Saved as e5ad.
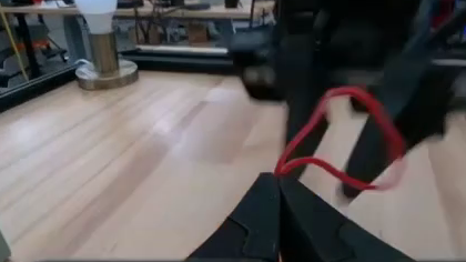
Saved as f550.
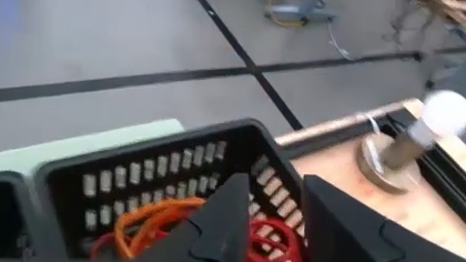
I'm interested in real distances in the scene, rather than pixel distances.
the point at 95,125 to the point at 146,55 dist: 56.0 cm
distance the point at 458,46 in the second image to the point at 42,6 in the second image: 337.3 cm
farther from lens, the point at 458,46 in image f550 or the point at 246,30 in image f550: the point at 458,46 in image f550
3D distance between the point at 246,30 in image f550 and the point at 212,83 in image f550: 67.3 cm
